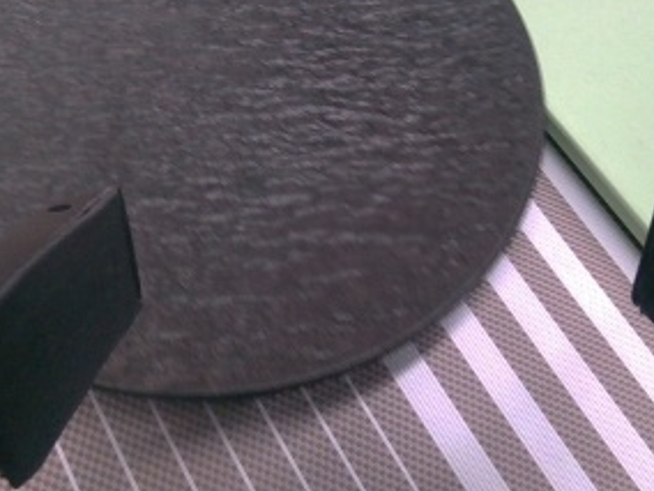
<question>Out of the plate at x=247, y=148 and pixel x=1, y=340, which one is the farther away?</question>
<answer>The plate at x=247, y=148</answer>
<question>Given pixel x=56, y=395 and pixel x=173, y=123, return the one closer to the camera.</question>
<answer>Pixel x=56, y=395</answer>
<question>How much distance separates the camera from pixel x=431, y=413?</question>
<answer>14.5cm</answer>
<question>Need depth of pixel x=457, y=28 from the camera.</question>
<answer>17.9cm</answer>
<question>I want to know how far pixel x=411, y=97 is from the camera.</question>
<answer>17.1cm</answer>
